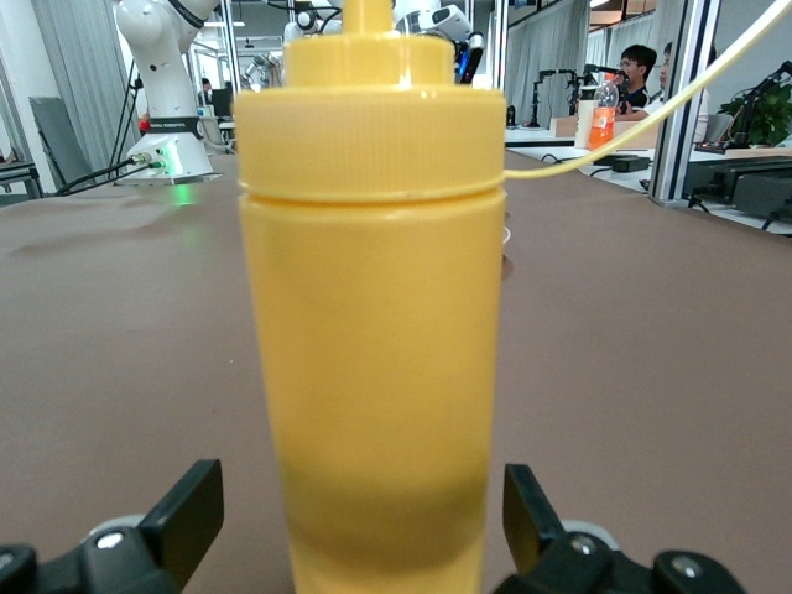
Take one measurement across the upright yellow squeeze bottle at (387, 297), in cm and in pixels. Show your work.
Physical size ≈ 5.6 cm
Edges: (253, 297), (499, 297)
Size in the image = 499 − 253 = 246 px
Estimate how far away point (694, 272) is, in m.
0.467
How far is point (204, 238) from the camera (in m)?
0.647
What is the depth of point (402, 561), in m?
0.121
